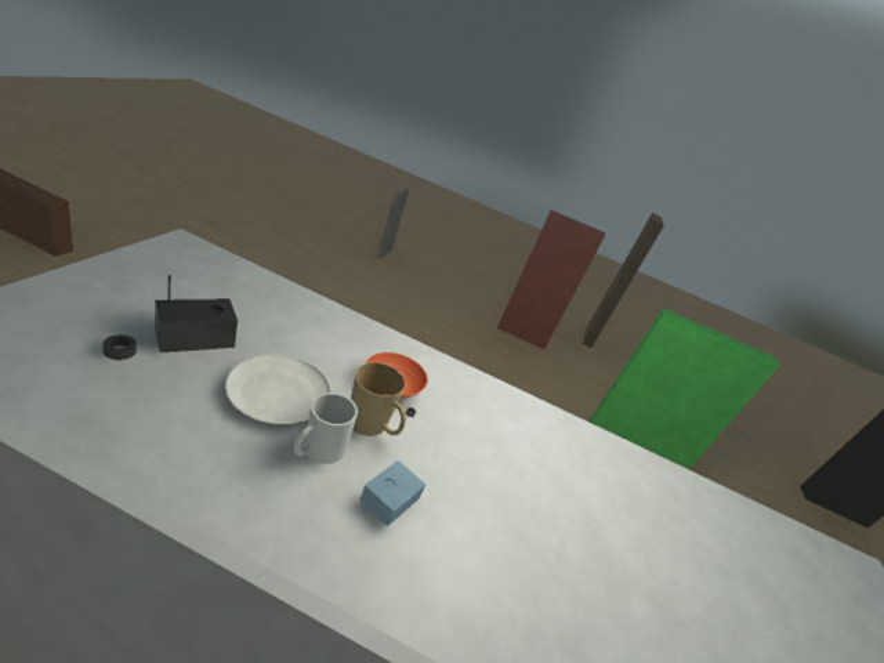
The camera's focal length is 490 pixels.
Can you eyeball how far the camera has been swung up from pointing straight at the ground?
59°
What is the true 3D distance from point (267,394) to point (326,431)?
7.6 inches
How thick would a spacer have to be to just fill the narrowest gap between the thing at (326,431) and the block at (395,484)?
3.1 inches
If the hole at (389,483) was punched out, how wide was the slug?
0.8 inches
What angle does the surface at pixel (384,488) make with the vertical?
84°
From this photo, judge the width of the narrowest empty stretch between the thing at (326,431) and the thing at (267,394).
0.7 inches
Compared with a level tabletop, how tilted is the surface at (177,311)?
0°
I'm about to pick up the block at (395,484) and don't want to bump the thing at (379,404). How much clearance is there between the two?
2.2 inches
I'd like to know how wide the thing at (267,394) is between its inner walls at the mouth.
7.4 inches
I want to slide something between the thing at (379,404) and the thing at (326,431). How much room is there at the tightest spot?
1.0 inches
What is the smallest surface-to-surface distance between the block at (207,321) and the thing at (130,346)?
1.4 inches
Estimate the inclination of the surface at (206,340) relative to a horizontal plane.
90°
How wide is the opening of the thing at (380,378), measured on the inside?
3.6 inches
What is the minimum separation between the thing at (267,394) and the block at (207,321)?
2.4 inches
